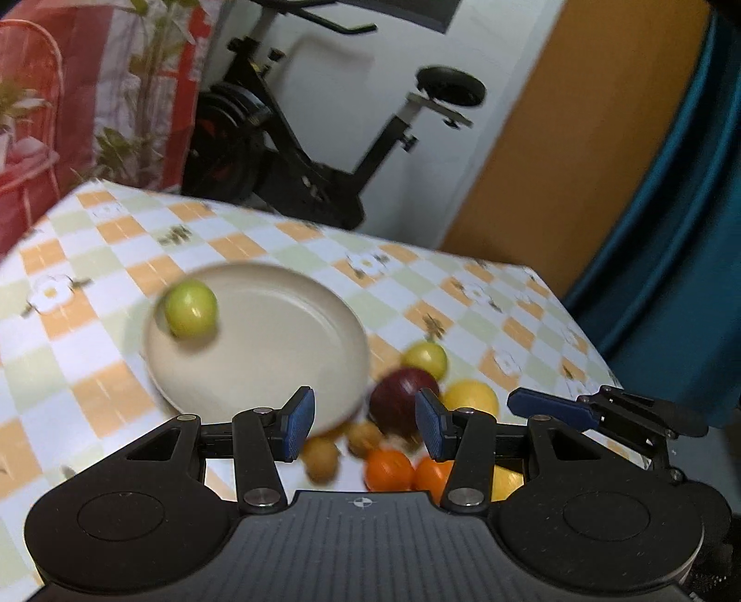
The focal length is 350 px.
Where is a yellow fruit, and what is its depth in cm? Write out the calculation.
Pixel: (428, 356)
Endpoints: (407, 349), (447, 366)
Apparent span = sqrt((447 - 407)^2 + (366 - 349)^2) = 43 px
True span ≈ 4.0 cm
Distance = focal length * true span / apparent span = 350 * 4.0 / 43 = 32.6 cm
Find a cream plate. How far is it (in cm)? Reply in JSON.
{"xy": [286, 333], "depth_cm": 30.7}
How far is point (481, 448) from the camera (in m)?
0.081
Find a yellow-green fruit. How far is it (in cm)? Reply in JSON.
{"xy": [191, 308], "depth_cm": 23.8}
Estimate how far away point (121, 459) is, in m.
0.063
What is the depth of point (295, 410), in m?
0.119
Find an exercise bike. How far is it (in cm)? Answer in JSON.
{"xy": [232, 164], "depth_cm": 103.7}
